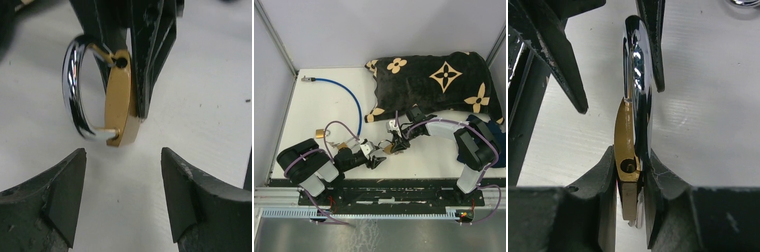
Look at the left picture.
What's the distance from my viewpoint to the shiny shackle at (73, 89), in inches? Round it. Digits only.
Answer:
3
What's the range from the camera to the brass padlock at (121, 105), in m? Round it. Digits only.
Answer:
0.14
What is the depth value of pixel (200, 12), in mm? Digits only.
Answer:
336
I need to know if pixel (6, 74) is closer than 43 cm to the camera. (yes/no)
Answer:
Yes
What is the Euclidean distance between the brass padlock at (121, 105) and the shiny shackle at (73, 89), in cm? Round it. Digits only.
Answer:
6
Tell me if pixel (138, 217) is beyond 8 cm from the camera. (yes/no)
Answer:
Yes
